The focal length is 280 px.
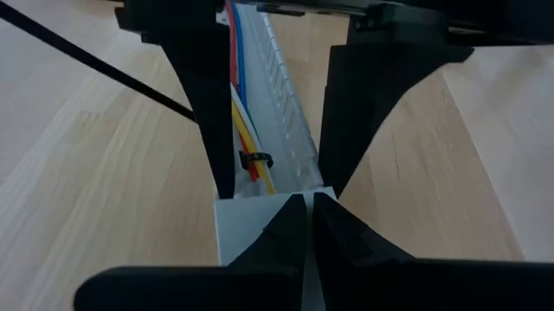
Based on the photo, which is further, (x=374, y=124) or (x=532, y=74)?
(x=532, y=74)

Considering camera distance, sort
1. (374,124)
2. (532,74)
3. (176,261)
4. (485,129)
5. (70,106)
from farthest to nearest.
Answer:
(532,74) > (485,129) > (70,106) > (176,261) > (374,124)

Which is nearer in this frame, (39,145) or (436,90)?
(39,145)

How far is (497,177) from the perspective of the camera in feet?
0.640

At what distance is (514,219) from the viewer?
177mm

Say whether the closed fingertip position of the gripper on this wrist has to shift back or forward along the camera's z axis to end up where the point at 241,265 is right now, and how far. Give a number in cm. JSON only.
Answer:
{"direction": "back", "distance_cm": 5.4}

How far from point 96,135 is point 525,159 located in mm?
305

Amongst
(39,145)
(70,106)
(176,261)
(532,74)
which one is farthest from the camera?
(532,74)

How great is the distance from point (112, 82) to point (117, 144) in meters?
0.062

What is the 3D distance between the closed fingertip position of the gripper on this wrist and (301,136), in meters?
0.043

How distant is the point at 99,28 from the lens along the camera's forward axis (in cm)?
24.5

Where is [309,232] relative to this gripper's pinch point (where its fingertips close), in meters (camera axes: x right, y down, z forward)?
(0.000, 0.005, -0.019)

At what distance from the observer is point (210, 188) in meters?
0.165

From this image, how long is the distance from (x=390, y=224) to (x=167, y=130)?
0.506ft

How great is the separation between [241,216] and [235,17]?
0.605 ft

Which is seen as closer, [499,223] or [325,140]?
[325,140]

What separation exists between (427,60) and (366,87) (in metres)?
0.021

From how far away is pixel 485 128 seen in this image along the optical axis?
0.735 ft

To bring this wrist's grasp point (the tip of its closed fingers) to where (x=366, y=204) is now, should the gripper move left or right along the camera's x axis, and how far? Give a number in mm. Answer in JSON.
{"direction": "right", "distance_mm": 43}

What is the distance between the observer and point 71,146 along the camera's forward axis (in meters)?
0.172

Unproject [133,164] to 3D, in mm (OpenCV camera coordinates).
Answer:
(-89, 4, 170)

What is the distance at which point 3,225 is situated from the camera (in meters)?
0.141

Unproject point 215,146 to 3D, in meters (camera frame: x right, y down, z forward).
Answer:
(-0.023, -0.005, 0.104)

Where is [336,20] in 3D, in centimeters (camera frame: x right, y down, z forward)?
(6.0, -14.7, 29.6)

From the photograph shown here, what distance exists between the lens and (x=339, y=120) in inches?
4.59

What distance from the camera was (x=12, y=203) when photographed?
0.484ft

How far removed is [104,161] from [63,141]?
1.26 inches
